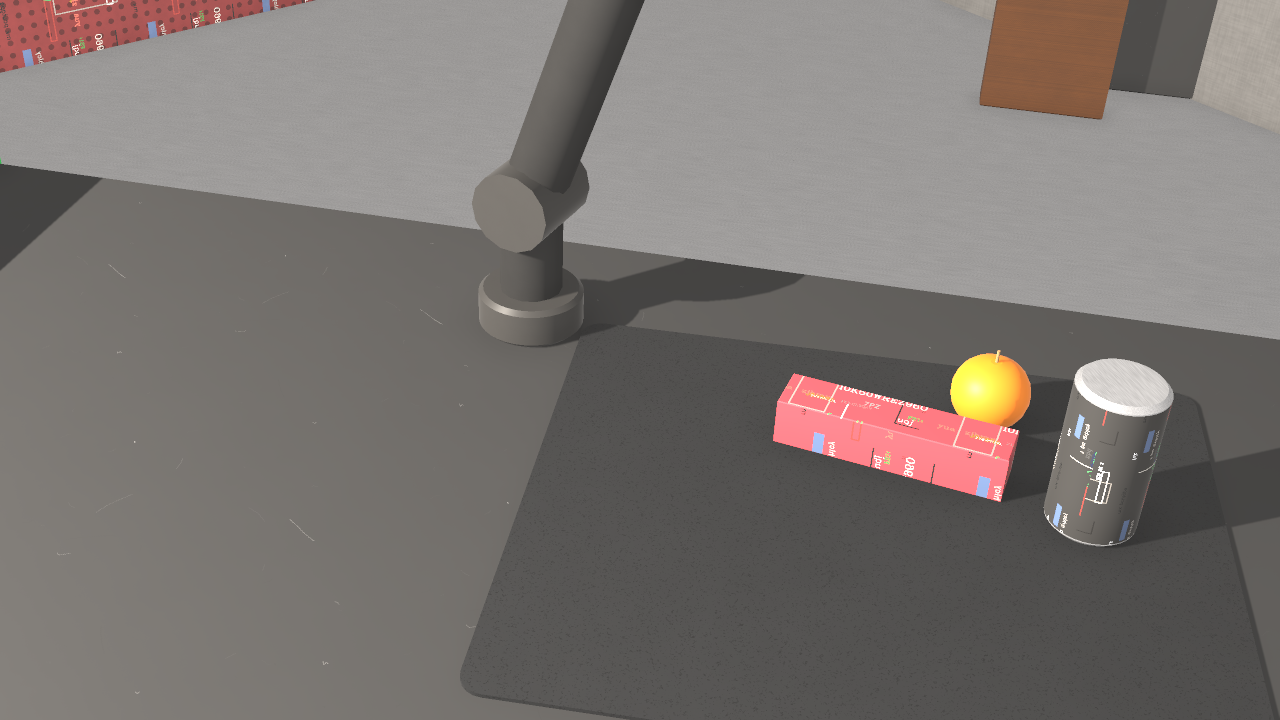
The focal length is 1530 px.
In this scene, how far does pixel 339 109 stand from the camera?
11.567ft

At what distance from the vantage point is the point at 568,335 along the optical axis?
4.211 ft

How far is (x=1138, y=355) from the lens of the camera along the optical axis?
1304 millimetres

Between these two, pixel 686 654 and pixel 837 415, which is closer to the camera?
pixel 686 654

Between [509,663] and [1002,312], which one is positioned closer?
[509,663]

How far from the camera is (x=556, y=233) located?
4.091 ft

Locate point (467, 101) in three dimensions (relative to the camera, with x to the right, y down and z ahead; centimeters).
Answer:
(-40.5, -60.7, 359.0)

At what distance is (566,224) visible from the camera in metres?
3.115

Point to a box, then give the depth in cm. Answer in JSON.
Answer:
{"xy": [896, 436], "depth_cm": 113.0}

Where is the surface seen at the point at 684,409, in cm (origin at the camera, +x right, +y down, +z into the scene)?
(3.5, 3.9, 120.7)

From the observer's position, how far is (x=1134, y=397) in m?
1.029

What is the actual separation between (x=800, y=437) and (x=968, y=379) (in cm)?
13.8

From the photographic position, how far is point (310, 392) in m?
1.210

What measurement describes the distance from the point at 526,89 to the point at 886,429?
2664 mm

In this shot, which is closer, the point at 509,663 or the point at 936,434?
the point at 509,663

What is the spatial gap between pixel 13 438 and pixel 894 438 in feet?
2.158

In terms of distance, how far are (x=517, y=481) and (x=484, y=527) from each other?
5.7 centimetres

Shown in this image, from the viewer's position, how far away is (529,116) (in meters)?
1.183
